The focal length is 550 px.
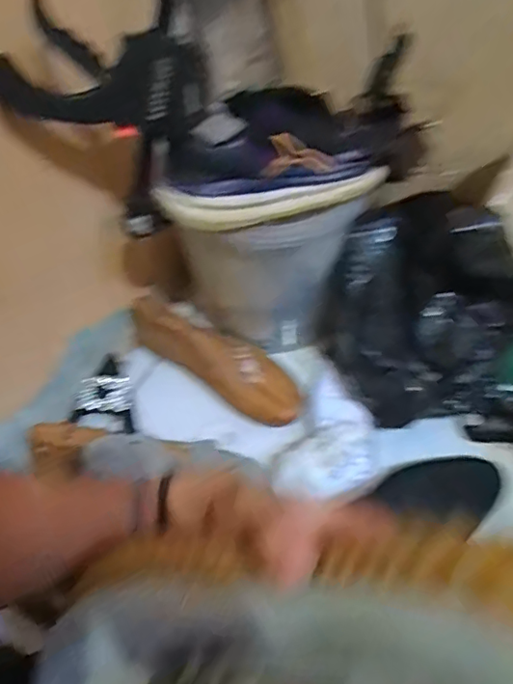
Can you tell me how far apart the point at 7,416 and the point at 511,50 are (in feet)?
2.212

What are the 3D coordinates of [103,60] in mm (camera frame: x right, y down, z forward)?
(-127, -233, 456)

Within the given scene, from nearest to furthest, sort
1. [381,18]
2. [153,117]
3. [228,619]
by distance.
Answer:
1. [228,619]
2. [153,117]
3. [381,18]

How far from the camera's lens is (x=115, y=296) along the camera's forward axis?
674 mm

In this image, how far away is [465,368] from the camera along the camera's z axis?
62.2 centimetres

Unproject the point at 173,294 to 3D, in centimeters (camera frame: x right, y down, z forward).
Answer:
(-12.4, -6.9, 80.4)

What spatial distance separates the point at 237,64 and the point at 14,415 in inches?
20.08

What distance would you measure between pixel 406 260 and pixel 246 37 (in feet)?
1.122

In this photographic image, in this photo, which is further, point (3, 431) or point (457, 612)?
point (3, 431)

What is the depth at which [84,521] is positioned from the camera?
1.049ft

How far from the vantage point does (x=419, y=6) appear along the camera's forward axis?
23.32 inches

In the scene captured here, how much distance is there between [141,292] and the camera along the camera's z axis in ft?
2.363

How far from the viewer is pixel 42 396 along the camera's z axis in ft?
2.024

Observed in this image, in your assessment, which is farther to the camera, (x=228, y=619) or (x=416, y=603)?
(x=228, y=619)

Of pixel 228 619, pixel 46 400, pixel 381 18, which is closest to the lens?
pixel 228 619

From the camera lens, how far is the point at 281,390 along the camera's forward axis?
650 mm

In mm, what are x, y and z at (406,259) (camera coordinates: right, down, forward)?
(164, -91, 612)

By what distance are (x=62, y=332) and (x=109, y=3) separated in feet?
1.093

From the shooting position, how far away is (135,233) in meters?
0.534

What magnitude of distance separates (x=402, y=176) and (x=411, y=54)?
175 mm

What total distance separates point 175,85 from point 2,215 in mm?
202

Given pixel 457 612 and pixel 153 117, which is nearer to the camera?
pixel 457 612

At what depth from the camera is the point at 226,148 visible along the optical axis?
491 millimetres
